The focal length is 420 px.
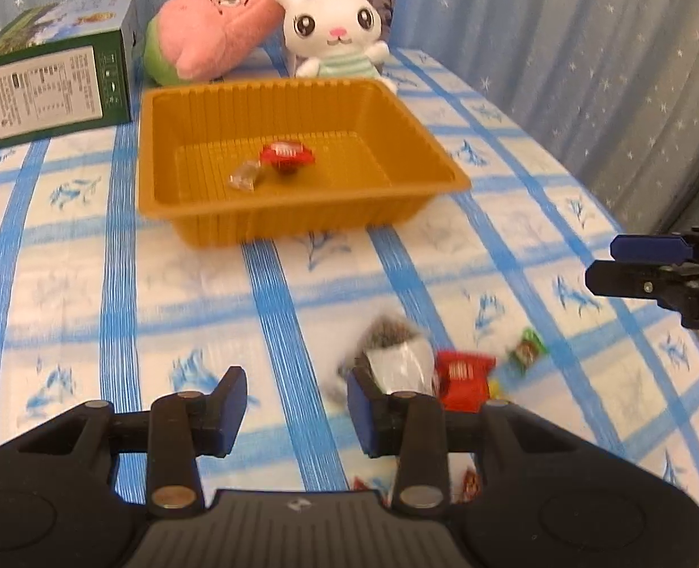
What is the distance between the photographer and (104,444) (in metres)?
0.072

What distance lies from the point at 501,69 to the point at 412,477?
93.1 centimetres

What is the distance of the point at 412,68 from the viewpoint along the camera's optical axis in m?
0.682

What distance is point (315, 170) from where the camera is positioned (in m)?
0.427

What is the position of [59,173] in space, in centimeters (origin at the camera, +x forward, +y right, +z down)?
(36.4, -30.7, -11.9)

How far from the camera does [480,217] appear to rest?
0.437 meters

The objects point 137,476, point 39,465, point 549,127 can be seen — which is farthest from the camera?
point 549,127

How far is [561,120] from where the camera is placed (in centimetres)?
92.1

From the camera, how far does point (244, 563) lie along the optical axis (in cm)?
4.6

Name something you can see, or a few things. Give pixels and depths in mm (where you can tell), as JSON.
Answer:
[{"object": "small clear-wrapped candy", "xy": [244, 177]}, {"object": "grey-white packet", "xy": [395, 357], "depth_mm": 275}, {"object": "green candy", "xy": [528, 350], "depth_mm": 322}, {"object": "red snack", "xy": [285, 153], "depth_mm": 378}, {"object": "orange plastic tray", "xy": [310, 224], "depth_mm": 352}, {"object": "white bunny plush", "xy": [338, 23], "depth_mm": 432}]

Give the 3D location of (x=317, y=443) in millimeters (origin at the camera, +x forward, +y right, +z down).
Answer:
(261, -19, 104)

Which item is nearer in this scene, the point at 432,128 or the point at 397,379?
the point at 397,379

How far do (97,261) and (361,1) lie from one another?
419 mm

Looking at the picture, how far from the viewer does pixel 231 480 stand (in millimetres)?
233

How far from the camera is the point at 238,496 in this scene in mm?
59

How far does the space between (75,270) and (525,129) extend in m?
0.940

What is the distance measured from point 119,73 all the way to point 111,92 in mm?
26
